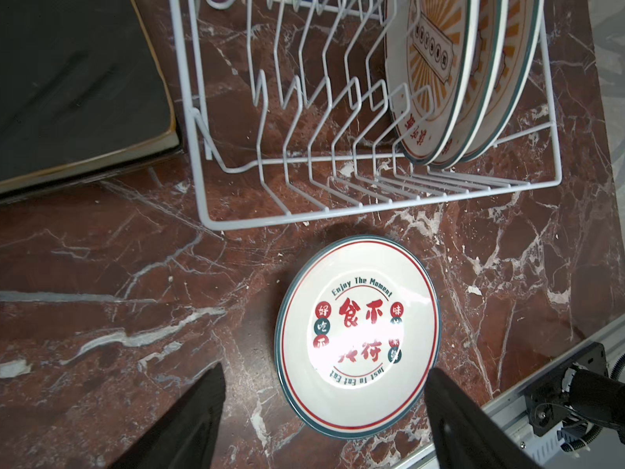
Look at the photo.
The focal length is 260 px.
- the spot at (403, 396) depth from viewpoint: 11.5 in
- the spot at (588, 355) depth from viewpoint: 16.7 in
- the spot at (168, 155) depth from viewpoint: 8.8 in
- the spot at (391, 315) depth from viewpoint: 12.1 in
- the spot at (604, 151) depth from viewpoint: 18.6 in
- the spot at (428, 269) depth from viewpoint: 13.2 in
